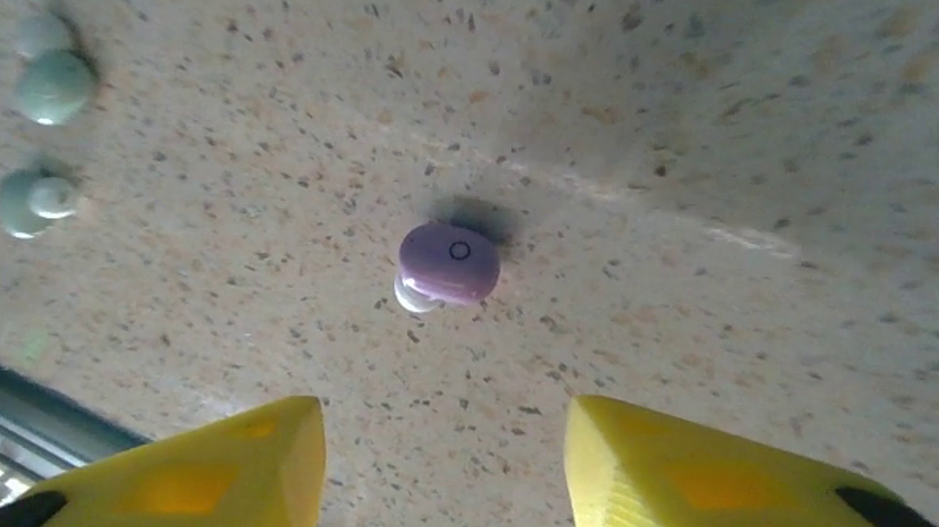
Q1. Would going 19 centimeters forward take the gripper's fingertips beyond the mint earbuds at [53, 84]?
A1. Yep.

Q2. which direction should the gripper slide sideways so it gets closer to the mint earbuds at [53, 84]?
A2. Left.

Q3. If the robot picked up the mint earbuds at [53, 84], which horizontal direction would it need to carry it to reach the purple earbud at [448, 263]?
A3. Right.

